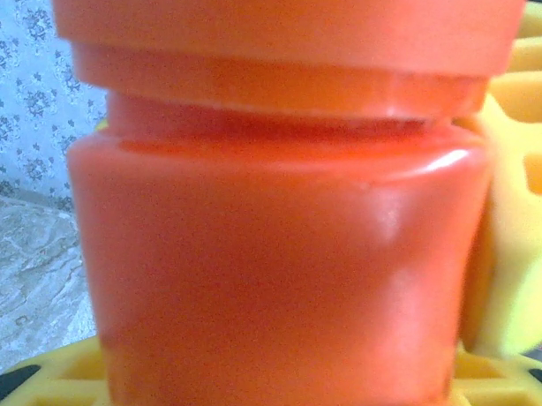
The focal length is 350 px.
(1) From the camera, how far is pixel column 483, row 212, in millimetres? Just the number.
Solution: 39
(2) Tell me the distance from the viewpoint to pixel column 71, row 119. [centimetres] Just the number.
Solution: 61.9
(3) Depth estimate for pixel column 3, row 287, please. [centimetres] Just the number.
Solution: 46.3
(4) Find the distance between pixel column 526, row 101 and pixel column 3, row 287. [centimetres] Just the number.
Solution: 58.6
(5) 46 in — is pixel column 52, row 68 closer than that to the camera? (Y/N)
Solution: Y
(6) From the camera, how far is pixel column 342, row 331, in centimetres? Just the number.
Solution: 4.2
